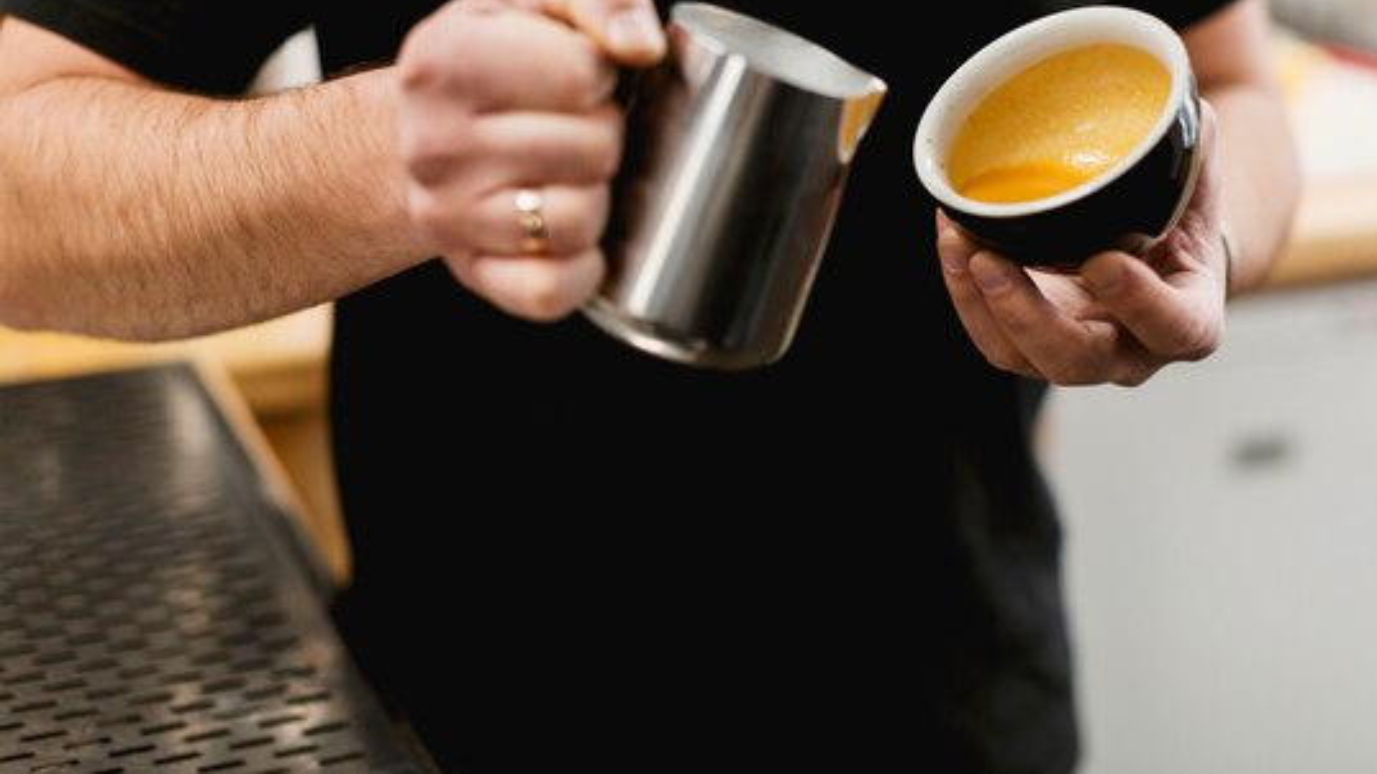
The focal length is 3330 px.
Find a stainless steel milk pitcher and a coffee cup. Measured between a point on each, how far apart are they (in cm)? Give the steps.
Stainless steel milk pitcher: pixel (729, 188), depth ≈ 97.9 cm
Coffee cup: pixel (1065, 137), depth ≈ 112.5 cm
Gap in the image plane ≈ 11.2 cm
Depth gap = 112.5 - 97.9 = 14.6 cm
Distance = √(gap in the image plane² + depth gap²) = √(11.2² + 14.6²) = 18.4 cm
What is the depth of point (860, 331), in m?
1.303
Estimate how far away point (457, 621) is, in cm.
132.8
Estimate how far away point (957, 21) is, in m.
1.282
